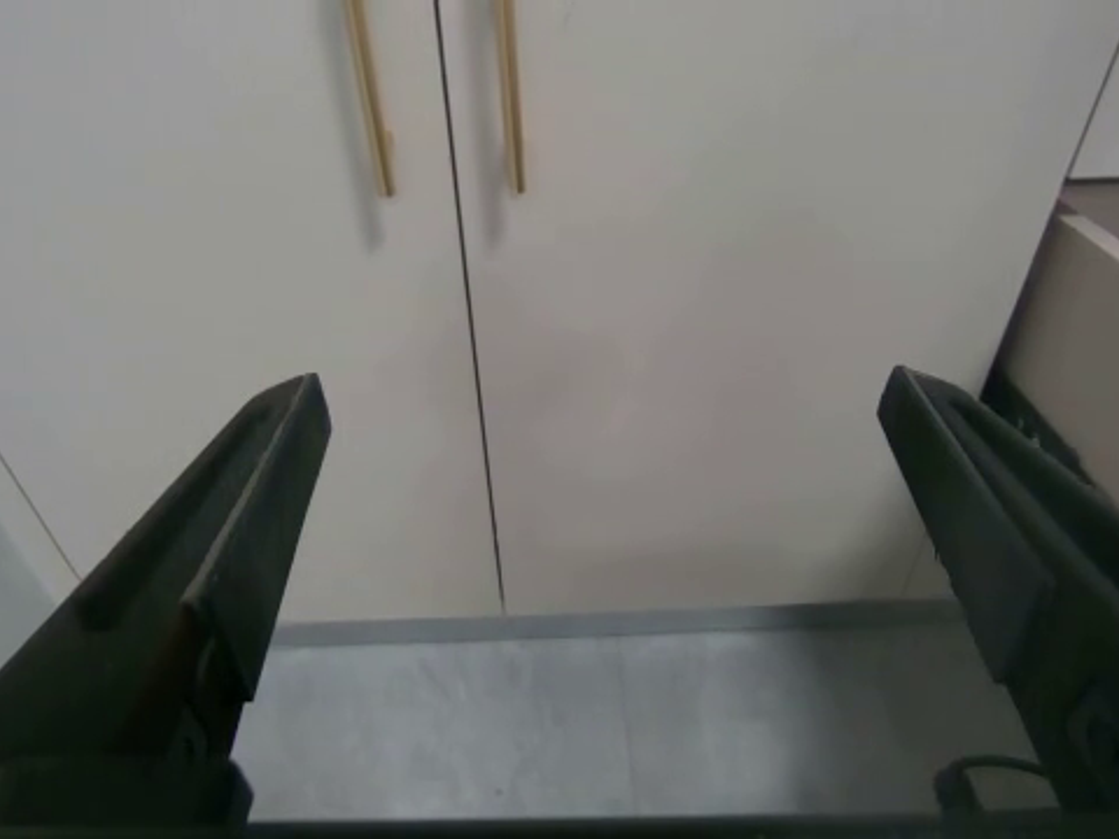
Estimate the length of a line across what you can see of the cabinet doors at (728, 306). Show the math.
Physical size ≈ 39.8 cm
Edges: (474, 306), (1012, 306)
Size in the image = 1012 - 474 = 538 px
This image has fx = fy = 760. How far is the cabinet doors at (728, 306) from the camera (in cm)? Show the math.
Depth = focal length · physical size / size in the image = 760 · 39.8 / 538 = 56.2 cm
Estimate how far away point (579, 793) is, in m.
0.717
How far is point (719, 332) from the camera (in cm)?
55.5
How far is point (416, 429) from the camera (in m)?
0.594
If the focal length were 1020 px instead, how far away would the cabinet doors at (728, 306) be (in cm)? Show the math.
Depth = focal length · physical size / size in the image = 1020 · 39.8 / 538 = 75.5 cm
